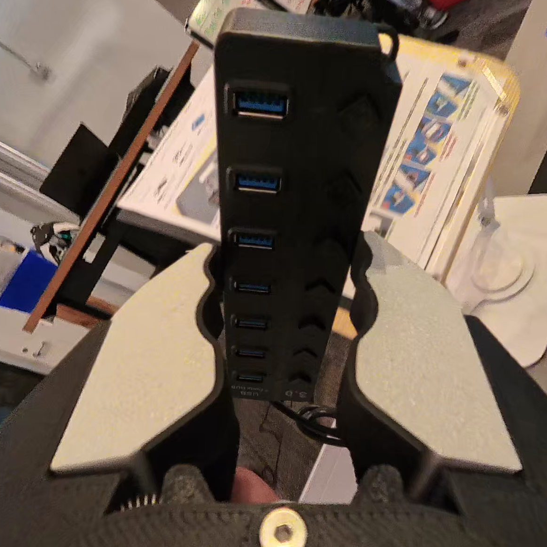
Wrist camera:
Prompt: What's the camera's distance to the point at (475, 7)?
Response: 2.207 m

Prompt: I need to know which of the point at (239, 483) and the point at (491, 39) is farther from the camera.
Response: the point at (491, 39)

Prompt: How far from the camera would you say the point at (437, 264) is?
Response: 0.342 m

